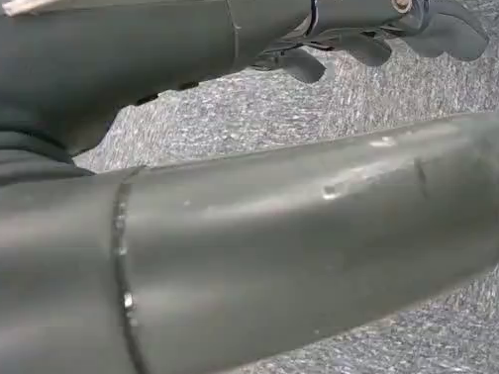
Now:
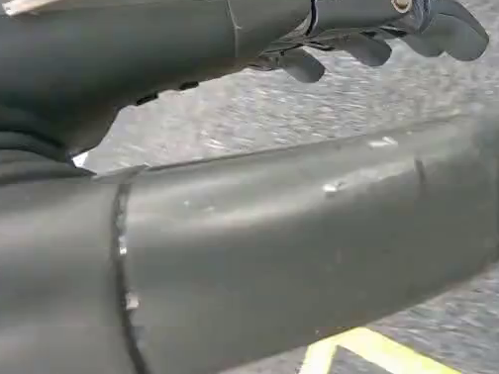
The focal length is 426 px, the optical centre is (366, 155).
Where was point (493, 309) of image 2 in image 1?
[443, 362]
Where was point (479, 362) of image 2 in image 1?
out of view
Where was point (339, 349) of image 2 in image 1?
out of view
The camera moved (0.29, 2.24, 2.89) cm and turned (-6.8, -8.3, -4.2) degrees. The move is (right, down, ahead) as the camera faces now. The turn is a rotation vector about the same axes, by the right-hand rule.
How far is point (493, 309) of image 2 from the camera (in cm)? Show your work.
In image 1: (443, 362)
Lens distortion: small
With the camera's turn undone = (443, 362) rotated by (6.8, 8.3, 4.2) degrees = (490, 316)
Shift in y = 316 - 309 = 7 px, too small to triangulate
Depth ≈ 62.8 cm
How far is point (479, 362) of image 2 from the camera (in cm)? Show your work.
In image 1: out of view, so can't triangulate
Depth ≈ 61.7 cm
